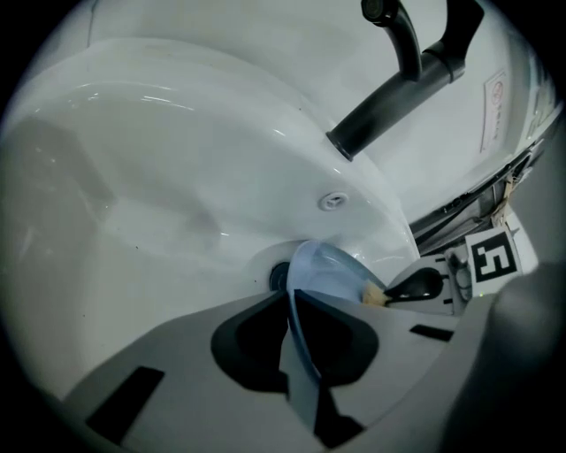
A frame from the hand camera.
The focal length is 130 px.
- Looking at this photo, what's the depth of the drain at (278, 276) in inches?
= 6.1
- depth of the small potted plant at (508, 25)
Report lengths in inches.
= Can't see any small potted plant.
